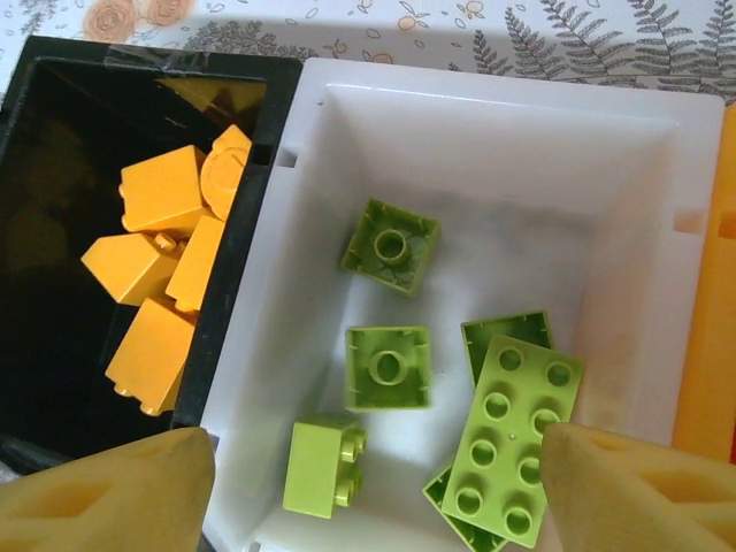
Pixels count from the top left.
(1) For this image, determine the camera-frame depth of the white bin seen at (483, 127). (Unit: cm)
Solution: 13.9 cm
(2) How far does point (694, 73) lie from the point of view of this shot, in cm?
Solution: 19.3 cm
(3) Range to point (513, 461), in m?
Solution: 0.147 m
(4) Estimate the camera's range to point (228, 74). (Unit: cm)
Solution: 15.1 cm
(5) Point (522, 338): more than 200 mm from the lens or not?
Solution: no
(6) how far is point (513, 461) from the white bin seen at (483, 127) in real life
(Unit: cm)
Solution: 10.8 cm
